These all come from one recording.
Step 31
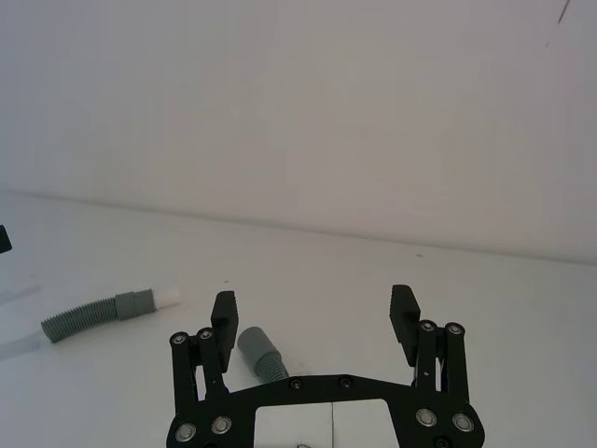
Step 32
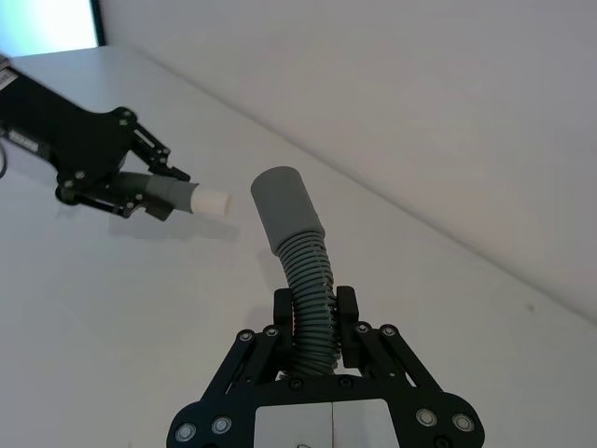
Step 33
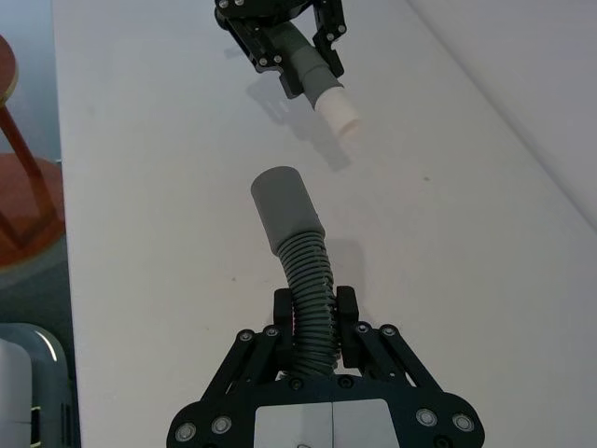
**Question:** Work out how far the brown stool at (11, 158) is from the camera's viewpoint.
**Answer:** About 0.816 m.

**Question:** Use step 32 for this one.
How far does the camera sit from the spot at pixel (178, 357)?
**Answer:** About 0.289 m.

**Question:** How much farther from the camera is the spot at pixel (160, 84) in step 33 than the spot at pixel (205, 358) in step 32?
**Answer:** 0.063 m.

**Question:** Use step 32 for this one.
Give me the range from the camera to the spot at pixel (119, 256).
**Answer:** About 0.349 m.

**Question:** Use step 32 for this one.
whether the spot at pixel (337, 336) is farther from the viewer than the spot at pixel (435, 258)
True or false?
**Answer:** False.

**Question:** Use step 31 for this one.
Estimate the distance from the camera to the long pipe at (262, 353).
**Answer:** About 0.317 m.

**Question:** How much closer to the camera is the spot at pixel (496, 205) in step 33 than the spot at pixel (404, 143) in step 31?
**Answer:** 0.129 m.

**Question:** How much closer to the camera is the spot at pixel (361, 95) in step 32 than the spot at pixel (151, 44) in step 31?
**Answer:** 0.068 m.

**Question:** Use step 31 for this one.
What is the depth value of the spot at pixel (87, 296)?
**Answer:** About 0.432 m.

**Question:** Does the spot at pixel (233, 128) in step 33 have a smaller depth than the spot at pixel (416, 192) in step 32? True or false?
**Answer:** True.

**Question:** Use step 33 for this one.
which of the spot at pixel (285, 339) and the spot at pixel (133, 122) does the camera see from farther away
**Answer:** The spot at pixel (133, 122).

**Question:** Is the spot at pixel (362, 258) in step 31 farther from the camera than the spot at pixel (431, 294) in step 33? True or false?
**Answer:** True.

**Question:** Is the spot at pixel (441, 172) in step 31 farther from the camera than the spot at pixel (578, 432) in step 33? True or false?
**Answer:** True.

